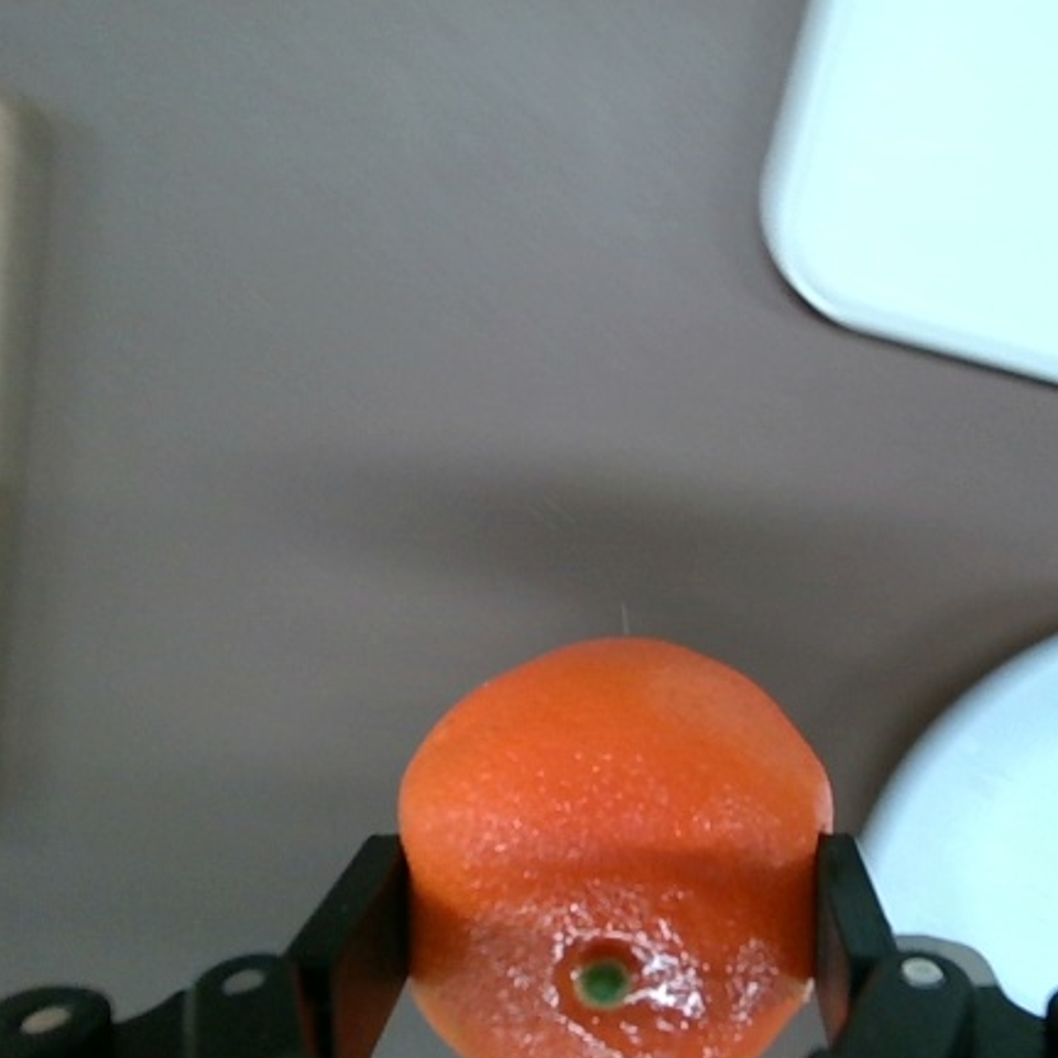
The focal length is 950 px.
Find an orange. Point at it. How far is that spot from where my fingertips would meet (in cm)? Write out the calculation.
Where the fingertips would meet: at (609, 876), depth ≈ 16.4 cm
Orange: at (615, 811), depth ≈ 13.7 cm
Forward = object depth - fingertip depth = 13.7 - 16.4 = -2.7 cm
Right of the fingertips ≈ 0.3 cm
Down from the fingertips ≈ -2.0 cm
Straight-line distance = sqrt(forward^2 + right^2 + down^2) = sqrt((-2.7)^2 + 0.3^2 + (-2.0)^2) = 3.4 cm
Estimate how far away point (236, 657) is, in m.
0.313
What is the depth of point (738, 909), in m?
0.137
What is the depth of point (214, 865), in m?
0.328
